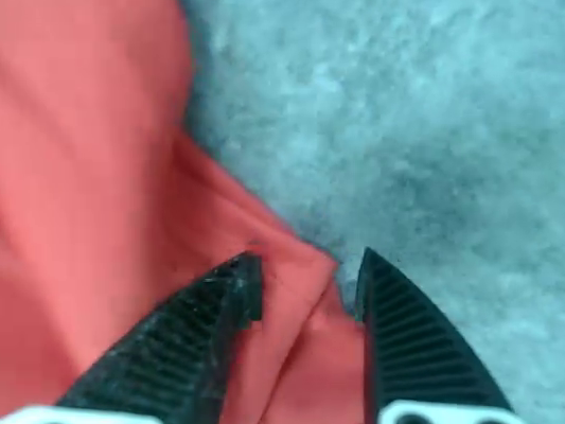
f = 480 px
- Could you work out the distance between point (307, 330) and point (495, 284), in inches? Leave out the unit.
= 2.0
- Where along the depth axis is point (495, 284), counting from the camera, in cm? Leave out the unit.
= 12.7
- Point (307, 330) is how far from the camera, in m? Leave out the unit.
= 0.134
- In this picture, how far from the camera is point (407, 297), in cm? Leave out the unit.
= 10.8
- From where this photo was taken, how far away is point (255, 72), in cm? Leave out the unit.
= 9.8
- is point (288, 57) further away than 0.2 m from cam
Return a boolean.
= false
